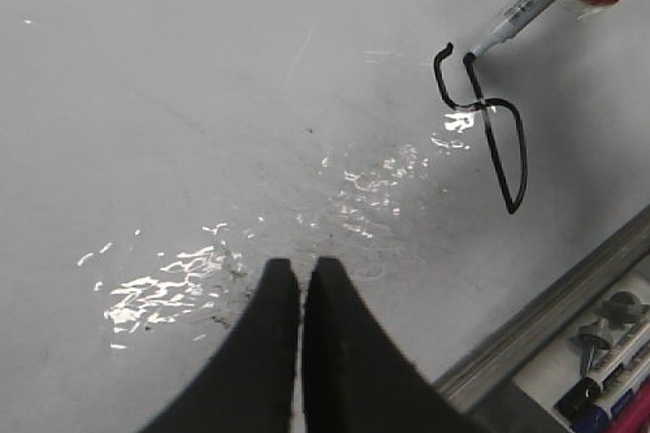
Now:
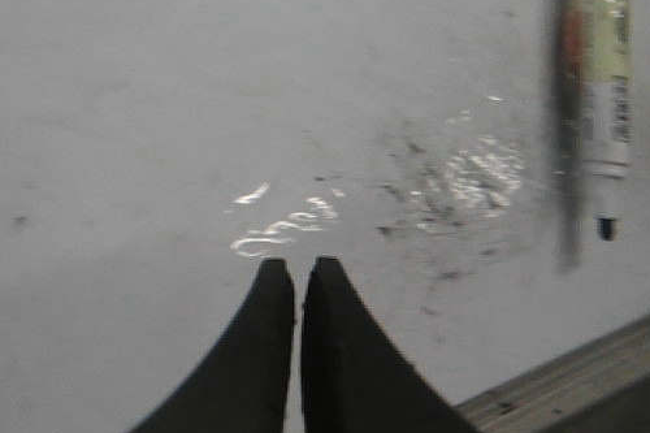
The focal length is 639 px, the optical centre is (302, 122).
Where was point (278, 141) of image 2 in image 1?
[108, 297]
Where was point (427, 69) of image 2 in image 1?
[239, 197]
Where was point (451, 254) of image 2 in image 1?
hidden
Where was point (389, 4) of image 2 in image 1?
[198, 146]
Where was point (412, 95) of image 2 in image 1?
[229, 224]
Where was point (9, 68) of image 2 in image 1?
out of view
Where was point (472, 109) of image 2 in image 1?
[285, 223]
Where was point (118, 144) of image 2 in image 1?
out of view
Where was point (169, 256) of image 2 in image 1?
out of view
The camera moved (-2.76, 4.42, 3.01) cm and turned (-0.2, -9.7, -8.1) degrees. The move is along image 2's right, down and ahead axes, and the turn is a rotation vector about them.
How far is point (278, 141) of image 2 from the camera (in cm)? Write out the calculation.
In image 1: (108, 297)
Lens distortion: small
Corrected for the turn = (108, 297) rotated by (0.2, 9.7, 8.1) degrees = (200, 267)
Disparity in y = 267 - 141 = 126 px
Pixels from centre = 267 - 122 = 145 px
Depth = (focal length * move down - pixels from centre * move ahead) / disparity = (639 * 4.42 - 145 * 3.01) / 126 = (2824.38 - 436.45) / 126 = 2387.93 / 126 = 19.0 cm
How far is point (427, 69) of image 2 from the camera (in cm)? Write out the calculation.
In image 1: (239, 197)
Lens distortion: small
Corrected for the turn = (239, 197) rotated by (0.2, 9.7, 8.1) degrees = (337, 193)
Disparity in y = 193 - 69 = 124 px
Pixels from centre = 193 - 122 = 71 px
Depth = (focal length * move down - pixels from centre * move ahead) / disparity = (639 * 4.42 - 71 * 3.01) / 124 = (2824.38 - 213.71) / 124 = 2610.67 / 124 = 21.1 cm
